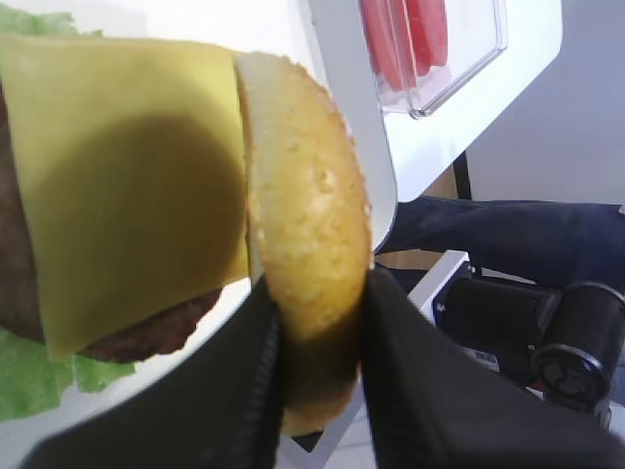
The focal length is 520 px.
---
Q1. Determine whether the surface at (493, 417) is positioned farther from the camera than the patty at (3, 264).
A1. Nope.

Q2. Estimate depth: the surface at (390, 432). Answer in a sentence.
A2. I'd estimate 8.5 centimeters.

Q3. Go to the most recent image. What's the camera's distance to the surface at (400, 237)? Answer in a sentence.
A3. I'd estimate 122.5 centimeters.

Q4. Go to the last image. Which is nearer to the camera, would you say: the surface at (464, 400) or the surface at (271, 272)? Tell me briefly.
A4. The surface at (464, 400), it seems.

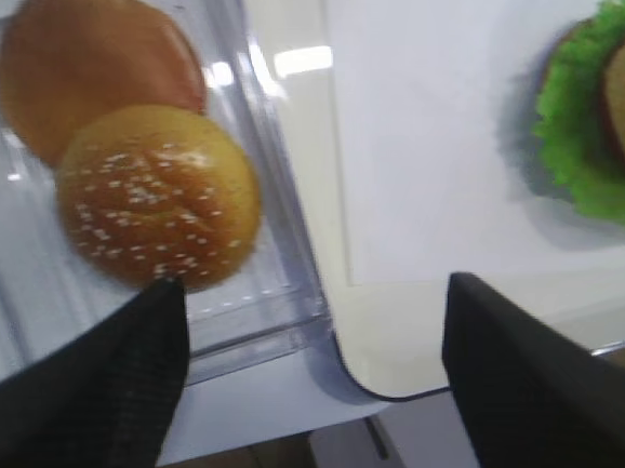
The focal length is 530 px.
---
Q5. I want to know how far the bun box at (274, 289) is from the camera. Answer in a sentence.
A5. I'd say 28.2 centimeters.

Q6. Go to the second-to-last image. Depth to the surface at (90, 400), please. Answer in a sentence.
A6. I'd say 20.0 centimeters.

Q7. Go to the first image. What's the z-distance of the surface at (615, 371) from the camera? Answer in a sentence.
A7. I'd estimate 44.6 centimeters.

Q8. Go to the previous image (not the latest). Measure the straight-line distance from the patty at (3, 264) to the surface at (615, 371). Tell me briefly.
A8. approx 46.9 centimeters

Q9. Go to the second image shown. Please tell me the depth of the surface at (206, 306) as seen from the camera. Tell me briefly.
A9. Depth: 28.1 centimeters.

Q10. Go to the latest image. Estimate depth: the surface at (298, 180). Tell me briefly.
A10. 27.7 centimeters.

